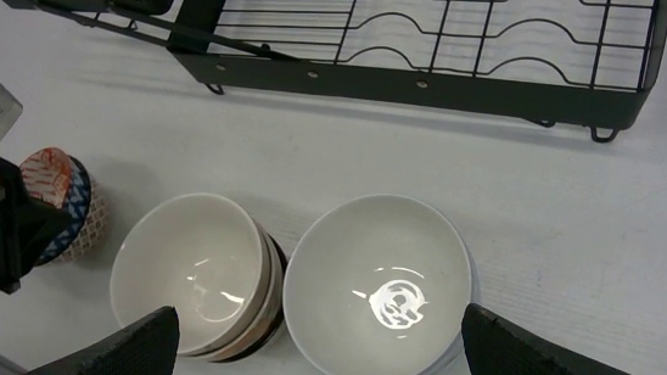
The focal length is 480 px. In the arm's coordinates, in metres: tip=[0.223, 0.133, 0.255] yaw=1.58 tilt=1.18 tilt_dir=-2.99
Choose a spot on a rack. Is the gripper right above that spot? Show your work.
Rack: at (547, 37)
Spot straight below the gripper: (423, 355)
Gap right in the image: about 0.119 m
Gap up in the image: about 0.260 m
Image right, in the arm's axes = (cos(yaw), sin(yaw)) = (cos(1.58), sin(1.58)) = (-0.009, 1.000)
Image up, in the arm's axes = (-sin(yaw), cos(yaw)) = (-1.000, -0.009)
Move = gap right * image right + gap up * image up = 0.119 * (-0.009, 1.000) + 0.260 * (-1.000, -0.009) = (-0.261, 0.117) m
Goal = tip + move = (0.223, 0.133) + (-0.261, 0.117) = (-0.038, 0.250) m
Distance to move = sqrt((-0.261)^2 + 0.117^2) = 0.286 m
Lined up (within 0.02 m)? 0.286 >= 0.02, so no
